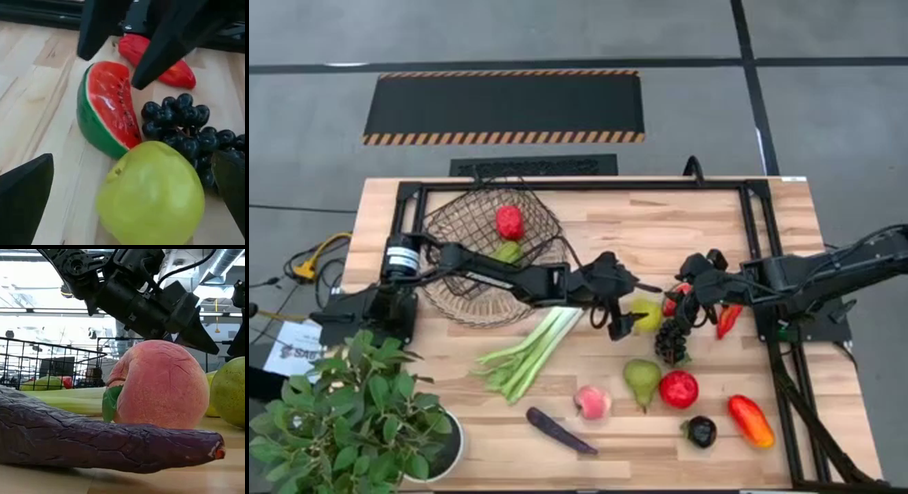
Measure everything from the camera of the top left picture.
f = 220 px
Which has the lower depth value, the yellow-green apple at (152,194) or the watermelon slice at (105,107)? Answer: yellow-green apple
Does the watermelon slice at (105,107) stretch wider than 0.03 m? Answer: Yes
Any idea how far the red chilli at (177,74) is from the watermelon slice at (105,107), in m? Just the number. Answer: 0.12
